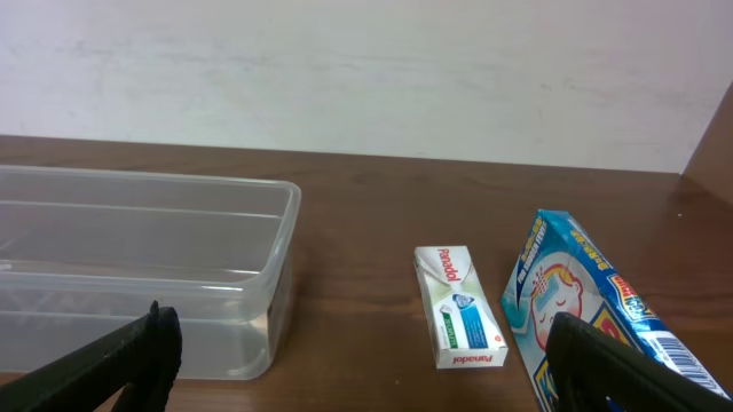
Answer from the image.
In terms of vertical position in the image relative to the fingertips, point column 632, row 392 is further down.
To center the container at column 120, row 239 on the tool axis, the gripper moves 0.224 m left and 0.099 m down.
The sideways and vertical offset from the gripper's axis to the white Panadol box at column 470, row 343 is 0.077 m right and 0.134 m down.
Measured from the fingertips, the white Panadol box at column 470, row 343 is 0.204 m away.
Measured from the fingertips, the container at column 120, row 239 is 0.330 m away.
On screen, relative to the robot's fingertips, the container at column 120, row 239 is higher.
